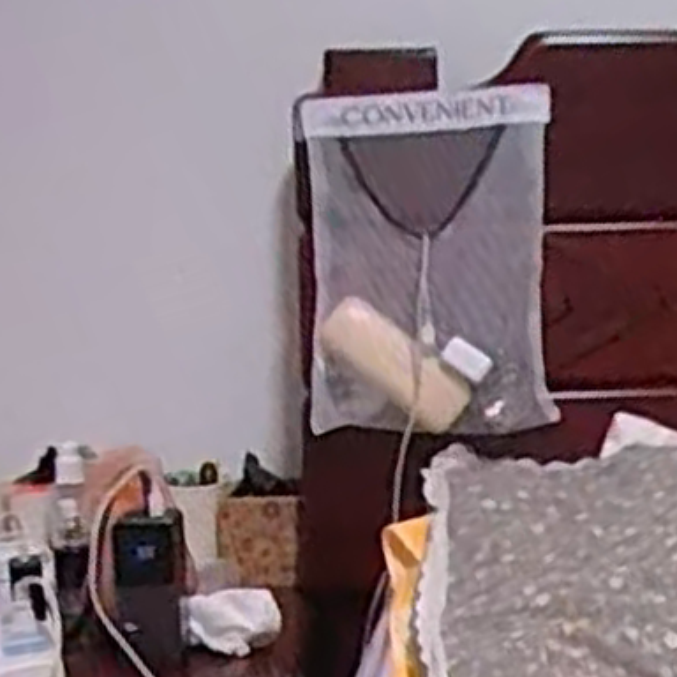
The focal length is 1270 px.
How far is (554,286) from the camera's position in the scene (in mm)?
1345

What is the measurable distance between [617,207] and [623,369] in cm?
17.6

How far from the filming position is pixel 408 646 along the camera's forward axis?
105.6 cm

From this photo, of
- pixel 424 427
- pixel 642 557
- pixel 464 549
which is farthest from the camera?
pixel 424 427

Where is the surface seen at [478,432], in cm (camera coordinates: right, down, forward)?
(14.7, 9.8, 131.4)

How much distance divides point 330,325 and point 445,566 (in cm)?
28.7

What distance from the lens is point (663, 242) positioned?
1354 mm

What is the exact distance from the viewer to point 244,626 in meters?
1.178

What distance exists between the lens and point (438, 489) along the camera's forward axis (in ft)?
4.221

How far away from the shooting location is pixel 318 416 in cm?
132.9

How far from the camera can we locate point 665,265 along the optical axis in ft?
4.428

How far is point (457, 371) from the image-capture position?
131.4cm

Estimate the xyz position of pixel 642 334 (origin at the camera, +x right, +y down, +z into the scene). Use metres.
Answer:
(0.325, -0.006, 1.331)

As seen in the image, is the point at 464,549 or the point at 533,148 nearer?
the point at 464,549

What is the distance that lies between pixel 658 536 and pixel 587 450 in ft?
0.937

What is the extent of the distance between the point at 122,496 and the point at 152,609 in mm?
118

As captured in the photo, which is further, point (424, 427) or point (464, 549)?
point (424, 427)

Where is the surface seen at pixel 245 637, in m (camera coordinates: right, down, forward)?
(-0.084, 0.275, 1.174)

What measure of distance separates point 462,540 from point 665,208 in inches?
17.54

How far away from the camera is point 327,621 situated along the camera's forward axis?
141.7 centimetres

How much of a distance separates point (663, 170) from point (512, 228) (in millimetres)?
175

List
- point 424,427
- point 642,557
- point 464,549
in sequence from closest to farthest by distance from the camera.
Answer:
point 642,557 → point 464,549 → point 424,427
